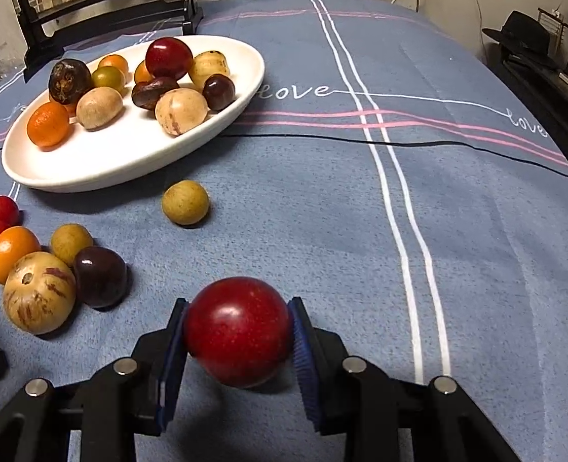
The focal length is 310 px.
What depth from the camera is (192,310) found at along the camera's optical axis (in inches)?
3.83

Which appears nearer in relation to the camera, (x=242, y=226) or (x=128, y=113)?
(x=242, y=226)

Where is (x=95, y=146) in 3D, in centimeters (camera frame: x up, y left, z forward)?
(7.2, 15.6, 21.9)

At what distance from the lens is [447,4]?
0.825 metres

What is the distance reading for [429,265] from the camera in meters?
0.152

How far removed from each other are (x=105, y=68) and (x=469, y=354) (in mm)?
367

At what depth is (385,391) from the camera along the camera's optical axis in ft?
0.220

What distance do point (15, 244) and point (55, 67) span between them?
18.8cm

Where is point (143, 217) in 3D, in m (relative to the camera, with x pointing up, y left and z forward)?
(0.008, 0.085, 0.177)

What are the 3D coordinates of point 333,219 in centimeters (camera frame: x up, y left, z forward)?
(0.6, -2.8, 17.3)

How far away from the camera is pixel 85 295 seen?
128mm

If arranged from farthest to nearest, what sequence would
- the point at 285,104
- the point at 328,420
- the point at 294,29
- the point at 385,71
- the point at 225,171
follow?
the point at 294,29
the point at 385,71
the point at 285,104
the point at 225,171
the point at 328,420

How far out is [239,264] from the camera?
6.18 inches

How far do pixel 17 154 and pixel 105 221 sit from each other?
0.136 meters

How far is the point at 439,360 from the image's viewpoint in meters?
0.120

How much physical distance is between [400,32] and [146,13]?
0.428 m

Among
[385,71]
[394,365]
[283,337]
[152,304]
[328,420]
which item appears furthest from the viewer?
[385,71]

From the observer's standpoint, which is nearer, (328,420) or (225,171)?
(328,420)

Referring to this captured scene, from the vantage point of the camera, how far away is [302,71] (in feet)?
0.925

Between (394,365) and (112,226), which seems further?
(112,226)

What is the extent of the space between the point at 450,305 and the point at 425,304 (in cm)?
1.4

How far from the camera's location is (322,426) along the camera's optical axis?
0.065 m

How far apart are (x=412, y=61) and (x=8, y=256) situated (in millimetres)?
413
